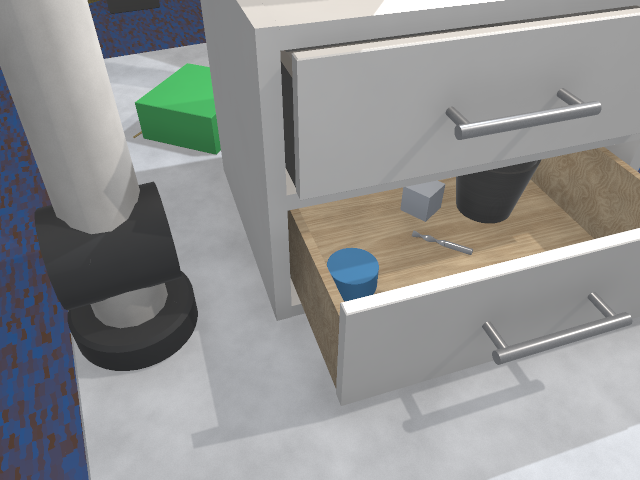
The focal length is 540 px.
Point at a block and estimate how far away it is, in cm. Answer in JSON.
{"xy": [422, 199], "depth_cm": 59.6}
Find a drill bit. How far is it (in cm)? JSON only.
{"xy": [444, 243], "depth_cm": 57.7}
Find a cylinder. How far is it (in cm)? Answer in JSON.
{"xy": [354, 272], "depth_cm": 51.3}
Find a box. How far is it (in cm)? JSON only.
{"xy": [182, 111], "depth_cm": 71.8}
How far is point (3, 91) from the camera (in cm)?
263.3
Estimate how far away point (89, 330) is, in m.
0.472
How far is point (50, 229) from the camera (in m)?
0.405
